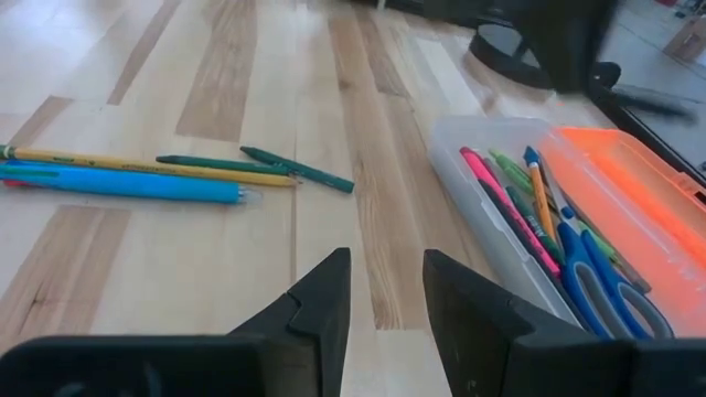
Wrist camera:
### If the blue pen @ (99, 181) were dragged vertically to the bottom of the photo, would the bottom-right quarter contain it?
no

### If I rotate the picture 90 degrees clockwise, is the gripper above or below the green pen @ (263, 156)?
below

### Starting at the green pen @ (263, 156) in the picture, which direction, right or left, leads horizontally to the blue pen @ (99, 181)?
left

